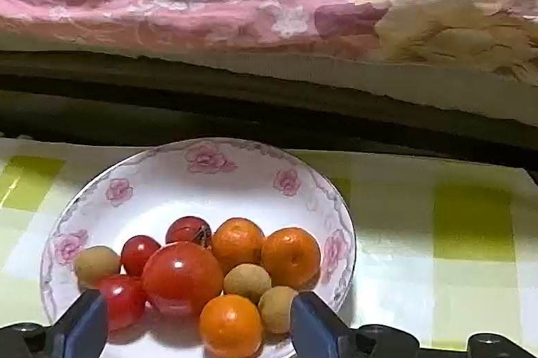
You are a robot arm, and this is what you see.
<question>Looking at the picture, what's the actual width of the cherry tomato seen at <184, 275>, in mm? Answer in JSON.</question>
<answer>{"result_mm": 40}</answer>
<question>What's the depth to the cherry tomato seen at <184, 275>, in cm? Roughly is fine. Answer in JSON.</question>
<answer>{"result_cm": 26}</answer>
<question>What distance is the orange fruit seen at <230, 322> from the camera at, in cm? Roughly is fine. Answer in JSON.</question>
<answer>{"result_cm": 24}</answer>
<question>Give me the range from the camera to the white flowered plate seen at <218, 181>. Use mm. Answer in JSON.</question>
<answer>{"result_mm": 341}</answer>
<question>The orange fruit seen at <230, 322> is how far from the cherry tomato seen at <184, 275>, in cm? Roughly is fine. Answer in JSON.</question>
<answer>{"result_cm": 4}</answer>
